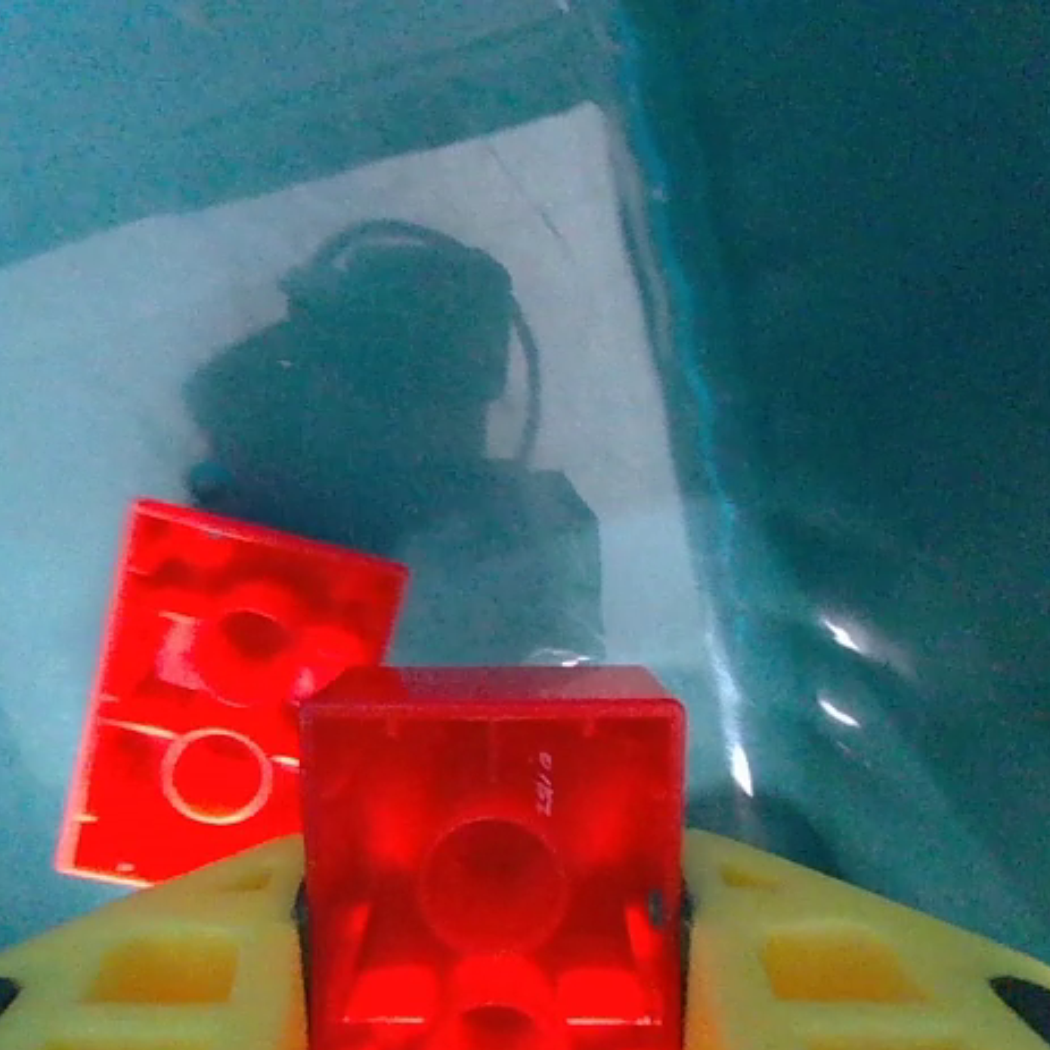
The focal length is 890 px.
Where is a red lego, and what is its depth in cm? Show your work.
Position in the image: (493, 810)
Opposite edges: (307, 877), (679, 877)
Apparent span = 679 − 307 = 372 px
Actual span ≈ 2.9 cm
Depth = focal length × actual span / apparent span = 890 × 2.9 / 372 = 6.9 cm
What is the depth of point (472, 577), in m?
0.126
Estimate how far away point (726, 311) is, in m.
0.118
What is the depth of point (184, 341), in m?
0.116
